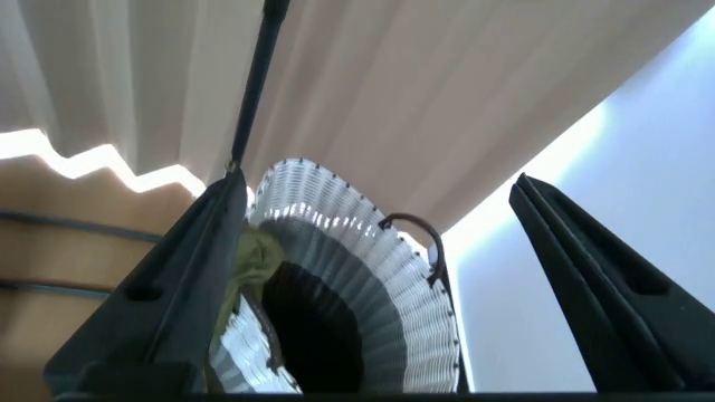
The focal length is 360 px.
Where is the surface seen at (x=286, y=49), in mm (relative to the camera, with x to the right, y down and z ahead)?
(-131, -293, 688)

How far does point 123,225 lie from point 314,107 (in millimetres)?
501

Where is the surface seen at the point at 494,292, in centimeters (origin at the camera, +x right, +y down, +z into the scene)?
(36.6, 23.5, 94.3)

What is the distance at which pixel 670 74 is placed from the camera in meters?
0.701

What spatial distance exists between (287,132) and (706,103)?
2.739ft

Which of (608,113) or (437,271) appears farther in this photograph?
(608,113)

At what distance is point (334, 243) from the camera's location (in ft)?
2.282

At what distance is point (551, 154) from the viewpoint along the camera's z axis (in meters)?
0.876

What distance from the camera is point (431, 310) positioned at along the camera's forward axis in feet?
1.943

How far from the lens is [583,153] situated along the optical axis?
80.3 centimetres

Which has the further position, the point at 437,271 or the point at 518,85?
the point at 518,85

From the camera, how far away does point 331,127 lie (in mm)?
867

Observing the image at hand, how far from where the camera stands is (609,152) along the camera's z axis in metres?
0.754

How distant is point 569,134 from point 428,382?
658 millimetres

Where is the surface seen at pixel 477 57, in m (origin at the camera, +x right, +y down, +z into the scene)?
(0.254, -0.301, 0.742)

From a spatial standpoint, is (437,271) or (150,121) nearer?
(437,271)

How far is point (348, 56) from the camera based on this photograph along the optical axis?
713 millimetres

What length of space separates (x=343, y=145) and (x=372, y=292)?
0.389 meters

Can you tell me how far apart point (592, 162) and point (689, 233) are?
217mm

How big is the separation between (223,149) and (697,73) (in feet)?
3.316

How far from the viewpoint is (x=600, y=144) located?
77.4 centimetres
